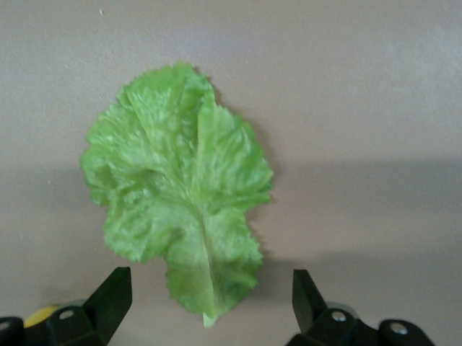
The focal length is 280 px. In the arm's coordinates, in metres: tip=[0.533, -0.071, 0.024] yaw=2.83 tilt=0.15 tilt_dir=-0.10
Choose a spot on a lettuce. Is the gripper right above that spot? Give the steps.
Lettuce: pixel (175, 165)
Going straight down, the gripper lands at: (220, 260)
Gap right in the image ≈ -0.028 m
Gap up in the image ≈ 0.064 m
Image right, in the arm's axes = (cos(yaw), sin(yaw)) = (cos(2.83), sin(2.83)) = (-0.952, 0.307)
Image up, in the arm's axes = (-sin(yaw), cos(yaw)) = (-0.307, -0.952)
Move = gap right * image right + gap up * image up = -0.028 * (-0.952, 0.307) + 0.064 * (-0.307, -0.952) = (0.007, -0.070) m
New position = tip + move = (0.533, -0.071) + (0.007, -0.070) = (0.540, -0.141) m
Length of the move = sqrt(0.007^2 + (-0.070)^2) = 0.070 m
Lined up (within 0.02 m)? 0.070 >= 0.02, so no
